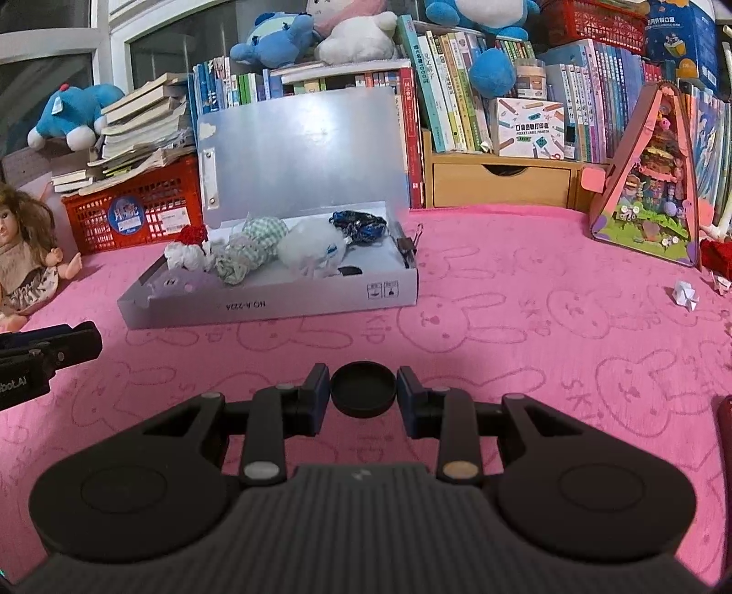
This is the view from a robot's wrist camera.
How distant is point (457, 151) from point (100, 437) in m?
0.597 m
How distant is point (130, 411) from point (600, 78) in m?
0.767 m
How distant is point (514, 166) from point (570, 277) in m?
0.245 m
Depth order question: does point (570, 277) come after point (600, 78) going away from the camera? Write 1 for yes and 0 for no.
0
I need to know which of point (130, 411) and point (457, 151) is farther from the camera.
point (457, 151)
Point (100, 437) and point (514, 166): which one is nearer to the camera?
point (100, 437)
Distance of point (430, 131) from camera < 0.8 m? Write 1 for yes and 0 for no.
1
